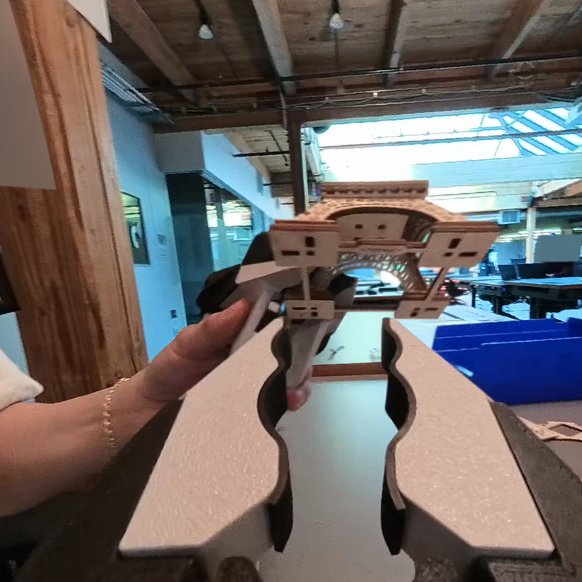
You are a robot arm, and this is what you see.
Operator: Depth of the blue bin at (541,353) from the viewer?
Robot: Approx. 533 mm.
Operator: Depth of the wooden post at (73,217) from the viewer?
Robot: Approx. 831 mm.
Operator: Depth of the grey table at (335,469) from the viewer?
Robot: Approx. 407 mm.
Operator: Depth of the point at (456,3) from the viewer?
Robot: Approx. 4020 mm.
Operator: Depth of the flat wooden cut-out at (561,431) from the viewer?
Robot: Approx. 441 mm.
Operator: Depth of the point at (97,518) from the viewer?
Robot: Approx. 65 mm.
